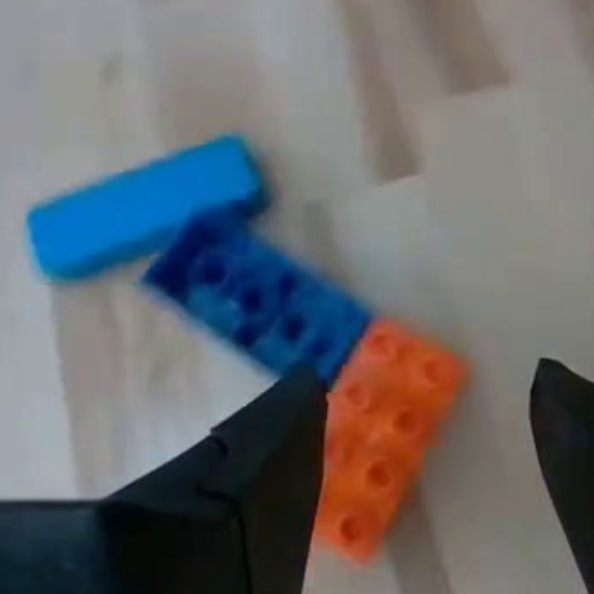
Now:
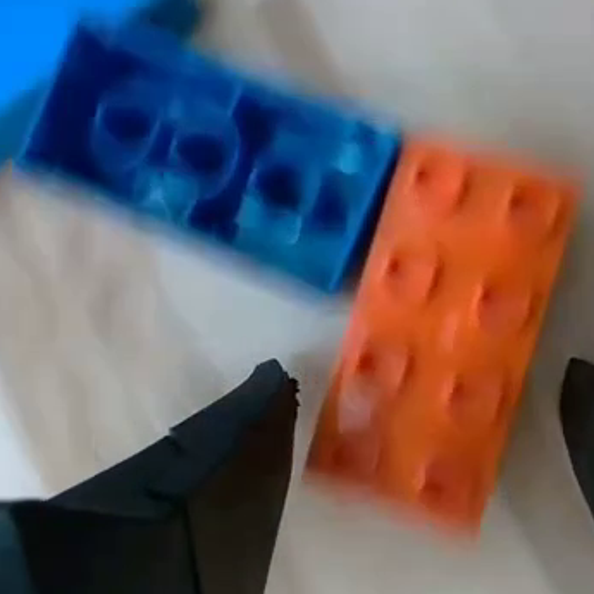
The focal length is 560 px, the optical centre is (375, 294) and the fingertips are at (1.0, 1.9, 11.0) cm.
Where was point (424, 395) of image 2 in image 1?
[354, 471]
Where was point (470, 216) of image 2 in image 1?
[400, 370]
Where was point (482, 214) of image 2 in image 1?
[407, 370]
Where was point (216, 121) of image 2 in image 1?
[264, 282]
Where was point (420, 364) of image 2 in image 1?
[356, 451]
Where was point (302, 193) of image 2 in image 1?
[303, 335]
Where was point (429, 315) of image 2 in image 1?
[366, 424]
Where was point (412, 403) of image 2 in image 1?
[346, 475]
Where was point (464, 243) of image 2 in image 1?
[394, 385]
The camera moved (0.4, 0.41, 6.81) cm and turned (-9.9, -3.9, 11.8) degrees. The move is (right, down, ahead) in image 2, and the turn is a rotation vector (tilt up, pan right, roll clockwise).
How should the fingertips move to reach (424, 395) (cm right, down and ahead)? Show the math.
Match in image 1: (354, 471)
Lens distortion: small
Without the rotation = (354, 471) rotated by (9.9, 3.9, -11.8) degrees = (418, 367)
Disparity in y = 367 - 395 = -28 px
Pixels from centre = 367 - 294 = 73 px
Depth = (focal length * move down - pixels from centre * move ahead) / disparity = (560 * 0.41 - 73 * 6.81) / (-28) = (229.6 - 497.13) / (-28) = -267.53 / (-28) = 9.6 cm
Right of the camera = (x - centre x) * depth / focal length = (424 - 375) * 9.6 / 560 = 0.8 cm
Down from the camera = (y - centre y) * depth / focal length = (395 - 294) * 9.6 / 560 = 1.7 cm
Offset = (right, down, depth) - fingertips = (0.8, 1.7, 9.6) - (1.0, 1.9, 11.0) = (-0.2, -0.2, -1.4) cm
Between the fingers? yes
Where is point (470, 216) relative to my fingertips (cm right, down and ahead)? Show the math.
Match in image 1: (400, 370)
Lens distortion: small
Without the rotation = (400, 370) rotated by (9.9, 3.9, -11.8) degrees = (443, 263)
Disparity in y = 263 - 216 = 47 px
Pixels from centre = 263 - 294 = -31 px
Depth = (focal length * move down - pixels from centre * move ahead) / disparity = (560 * 0.41 - (-31) * 6.81) / 47 = (229.6 - (-211.11)) / 47 = 440.71 / 47 = 9.4 cm
Right of the camera = (x - centre x) * depth / focal length = (470 - 375) * 9.4 / 560 = 1.6 cm
Down from the camera = (y - centre y) * depth / focal length = (216 - 294) * 9.4 / 560 = -1.3 cm
Offset = (right, down, depth) - fingertips = (1.6, -1.3, 9.4) - (1.0, 1.9, 11.0) = (0.6, -3.2, -1.6) cm
Between the fingers? no
